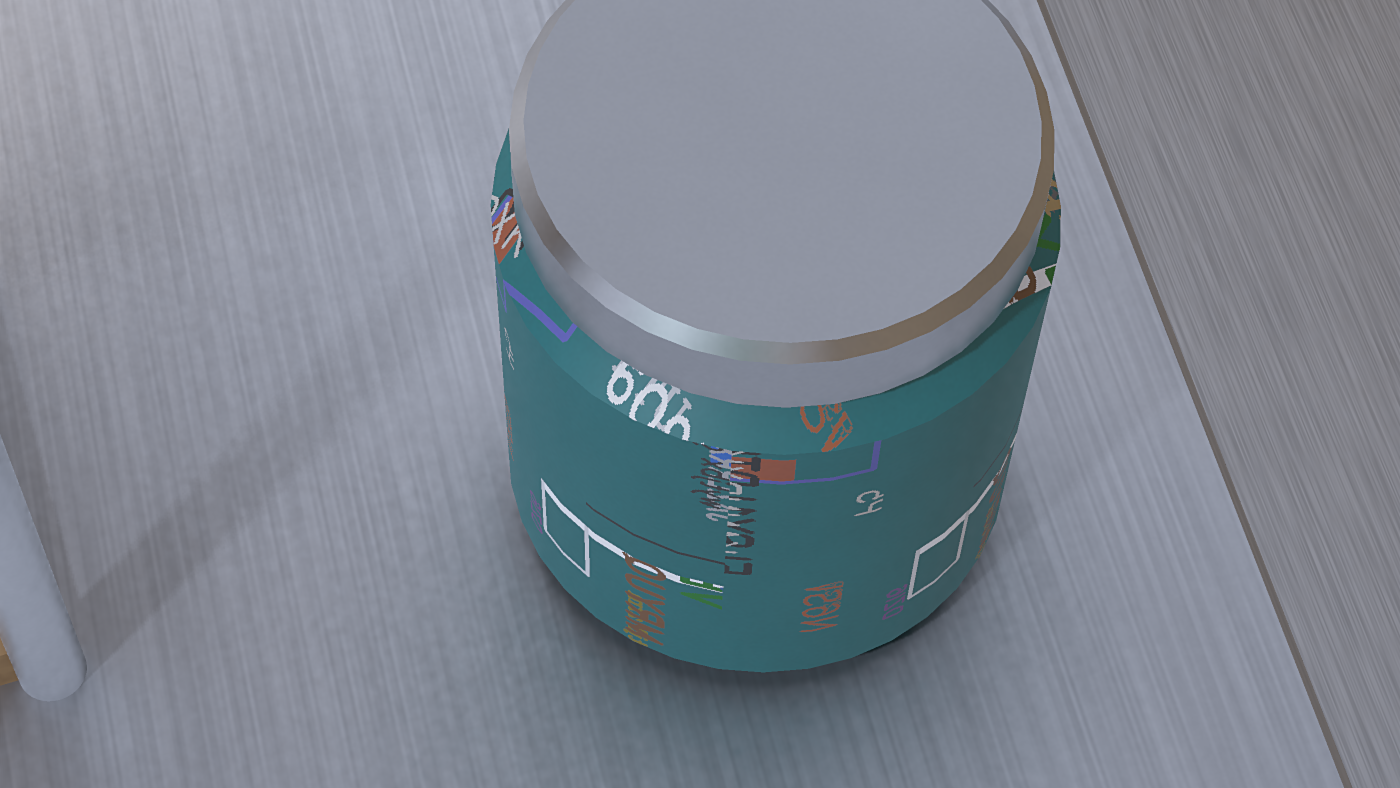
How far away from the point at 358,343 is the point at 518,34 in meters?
0.068

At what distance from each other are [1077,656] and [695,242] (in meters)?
0.114

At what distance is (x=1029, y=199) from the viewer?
38.0 centimetres

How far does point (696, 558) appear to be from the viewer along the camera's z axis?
1.353ft

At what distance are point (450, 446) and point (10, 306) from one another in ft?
0.257

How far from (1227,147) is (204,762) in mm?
1228

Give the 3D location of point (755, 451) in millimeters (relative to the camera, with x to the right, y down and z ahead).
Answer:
(7, 8, 383)

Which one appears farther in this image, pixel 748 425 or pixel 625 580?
pixel 625 580

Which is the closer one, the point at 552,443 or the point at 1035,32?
the point at 552,443

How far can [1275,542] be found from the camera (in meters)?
1.472

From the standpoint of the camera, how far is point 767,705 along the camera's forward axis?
1.463ft

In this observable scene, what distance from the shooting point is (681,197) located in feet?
1.245

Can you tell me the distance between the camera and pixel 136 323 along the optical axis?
1.569 ft

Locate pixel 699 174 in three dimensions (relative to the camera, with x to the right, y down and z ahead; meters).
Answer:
(0.000, -0.029, 0.381)

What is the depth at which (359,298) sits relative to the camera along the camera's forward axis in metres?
0.482

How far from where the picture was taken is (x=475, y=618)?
452mm

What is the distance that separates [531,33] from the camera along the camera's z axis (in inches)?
20.08

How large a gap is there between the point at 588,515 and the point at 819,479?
4.4cm

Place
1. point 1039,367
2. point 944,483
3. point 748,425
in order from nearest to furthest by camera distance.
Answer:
point 748,425 < point 944,483 < point 1039,367

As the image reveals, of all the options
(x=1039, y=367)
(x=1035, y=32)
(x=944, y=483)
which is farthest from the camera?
(x=1035, y=32)

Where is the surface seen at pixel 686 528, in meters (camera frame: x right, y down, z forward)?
(-0.002, 0.019, 0.405)

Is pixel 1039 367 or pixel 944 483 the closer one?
pixel 944 483

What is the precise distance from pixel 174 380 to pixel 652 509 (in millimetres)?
106
